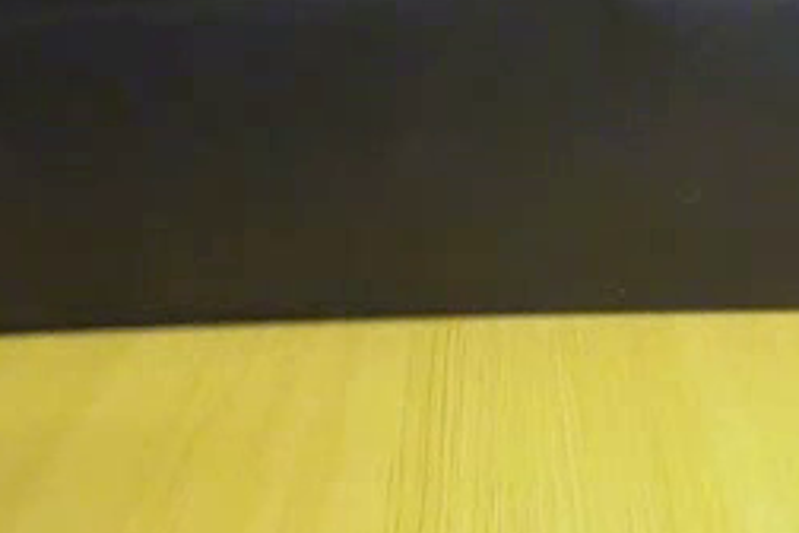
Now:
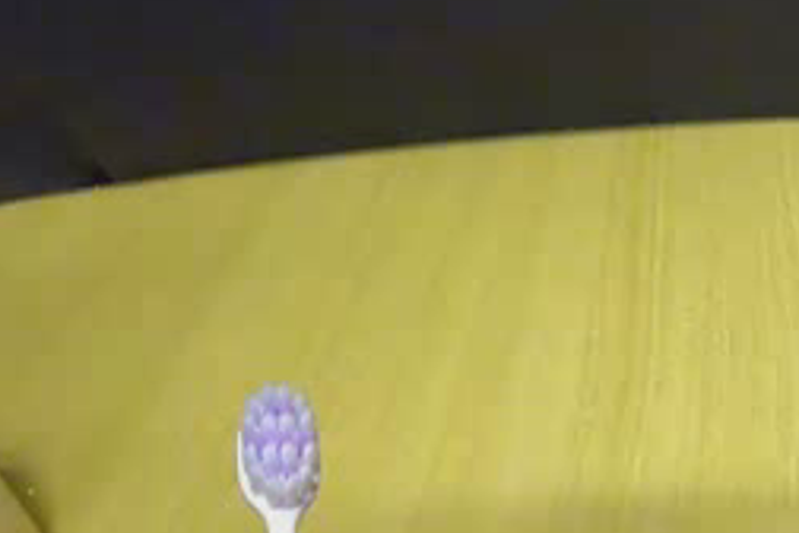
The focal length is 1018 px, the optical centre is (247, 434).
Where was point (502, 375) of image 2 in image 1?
[316, 506]
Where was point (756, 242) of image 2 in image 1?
[527, 409]
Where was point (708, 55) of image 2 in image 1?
[498, 256]
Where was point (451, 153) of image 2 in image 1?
[268, 329]
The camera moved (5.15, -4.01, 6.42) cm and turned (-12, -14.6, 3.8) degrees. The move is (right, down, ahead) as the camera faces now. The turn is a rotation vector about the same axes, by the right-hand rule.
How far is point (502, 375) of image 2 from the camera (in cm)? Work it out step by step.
Same point in image 1: (316, 506)
Lens distortion: too large to triangulate
Depth by eye ≈ 38.2 cm
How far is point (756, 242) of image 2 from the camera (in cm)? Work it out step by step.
Same point in image 1: (527, 409)
Lens distortion: too large to triangulate
Depth by eye ≈ 38.6 cm
